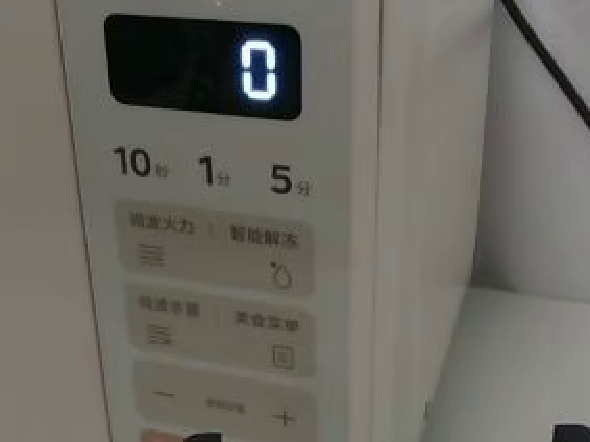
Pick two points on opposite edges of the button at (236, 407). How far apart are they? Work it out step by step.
Real span ≈ 5.8 cm
Endpoints: (134, 387), (316, 423)
Span in the image = √((316 − 134)² + (423 − 387)²) = 186 px
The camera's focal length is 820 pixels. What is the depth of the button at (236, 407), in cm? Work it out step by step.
Depth = focal length × real span ÷ span in the image = 820 × 5.8 ÷ 186 = 25.6 cm
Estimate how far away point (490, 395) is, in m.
0.44
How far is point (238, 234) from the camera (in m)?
0.22
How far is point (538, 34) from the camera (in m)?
0.47
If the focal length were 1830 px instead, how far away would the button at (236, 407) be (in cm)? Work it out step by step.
Depth = focal length × real span ÷ span in the image = 1830 × 5.8 ÷ 186 = 57.1 cm
